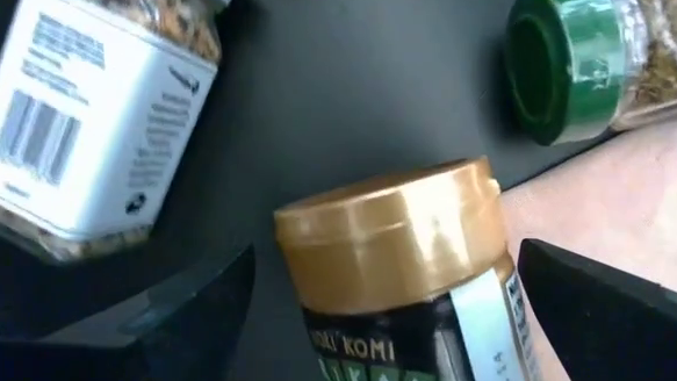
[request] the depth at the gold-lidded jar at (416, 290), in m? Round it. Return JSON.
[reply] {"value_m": 0.08}
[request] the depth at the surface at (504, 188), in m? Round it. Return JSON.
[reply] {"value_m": 0.13}
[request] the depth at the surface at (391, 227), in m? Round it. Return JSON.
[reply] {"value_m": 0.08}
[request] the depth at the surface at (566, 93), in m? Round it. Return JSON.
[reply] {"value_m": 0.09}
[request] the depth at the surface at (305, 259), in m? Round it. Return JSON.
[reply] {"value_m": 0.09}
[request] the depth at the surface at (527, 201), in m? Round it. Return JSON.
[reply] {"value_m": 0.13}
